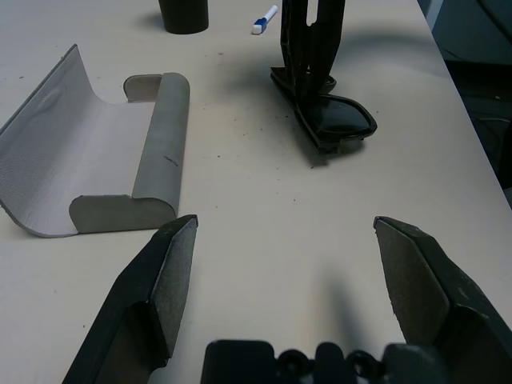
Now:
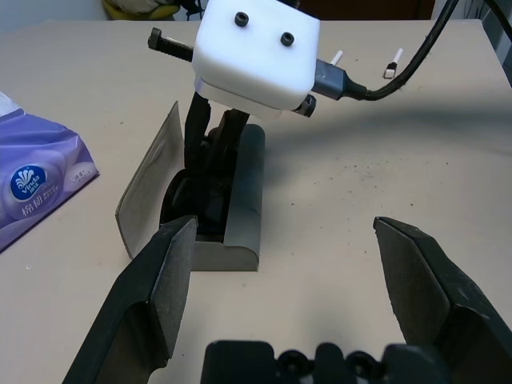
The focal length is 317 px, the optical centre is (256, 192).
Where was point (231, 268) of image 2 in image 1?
[145, 226]
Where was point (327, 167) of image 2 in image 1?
[257, 118]
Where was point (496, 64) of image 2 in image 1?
[422, 24]
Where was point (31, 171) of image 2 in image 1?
out of view
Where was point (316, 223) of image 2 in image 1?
[243, 174]
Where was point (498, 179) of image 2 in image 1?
[425, 126]
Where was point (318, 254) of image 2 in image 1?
[244, 206]
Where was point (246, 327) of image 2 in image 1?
hidden
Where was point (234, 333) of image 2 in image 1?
hidden
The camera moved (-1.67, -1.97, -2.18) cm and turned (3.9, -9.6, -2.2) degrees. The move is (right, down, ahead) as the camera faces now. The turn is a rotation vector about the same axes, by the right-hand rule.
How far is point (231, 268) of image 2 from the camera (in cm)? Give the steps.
In image 1: (145, 226)
Lens distortion: small
Corrected for the turn = (145, 226) rotated by (-3.9, 9.6, 2.2) degrees = (200, 243)
Disparity in x = 200 - 231 = -31 px
Pixels from centre = 200 - 256 = -56 px
Depth = (focal length · move right - pixels from centre · move ahead) / disparity = (317 · (-1.67) - (-56) · (-2.18)) / (-31) = (-529.39 - 122.08) / (-31) = -651.47 / (-31) = 21.0 cm
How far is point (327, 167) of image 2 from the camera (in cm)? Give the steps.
In image 1: (257, 118)
Lens distortion: small
Corrected for the turn = (257, 118) rotated by (-3.9, 9.6, 2.2) degrees = (313, 141)
Disparity in y = 141 - 167 = -26 px
Pixels from centre = 141 - 192 = -51 px
Depth = (focal length · move down - pixels from centre · move ahead) / disparity = (317 · (-1.97) - (-51) · (-2.18)) / (-26) = (-624.49 - 111.18) / (-26) = -735.67 / (-26) = 28.3 cm
